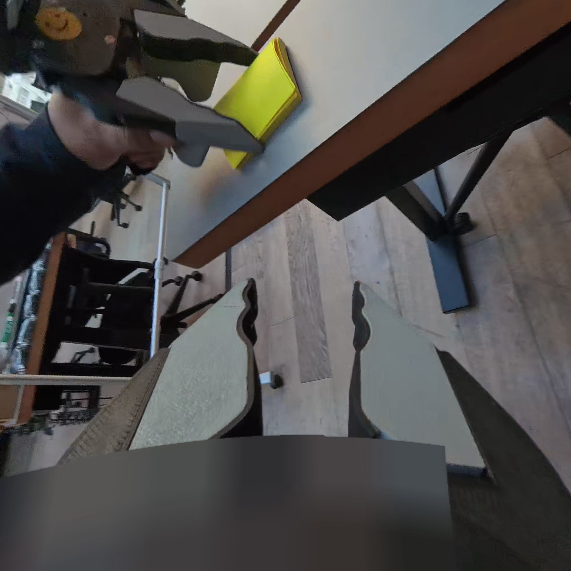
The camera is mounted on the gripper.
[request] How far into the scene is the spot at pixel (411, 236), counting from the camera?
[reply] About 105.8 cm
[request] Distance to the spot at pixel (239, 254) exceeds distance to the spot at pixel (65, 183) by how much?
[reply] About 155.2 cm
[request] What's the depth to the spot at pixel (30, 425)?
[reply] About 261.6 cm
[request] does the spot at pixel (251, 75) exceed 40 cm in distance from the camera
[reply] No
[request] the spot at pixel (525, 14) or the spot at pixel (466, 93) nearer to camera
[reply] The spot at pixel (525, 14)
[request] What distance separates the spot at pixel (251, 75) from the spot at pixel (525, 14)?
[reply] About 19.3 cm
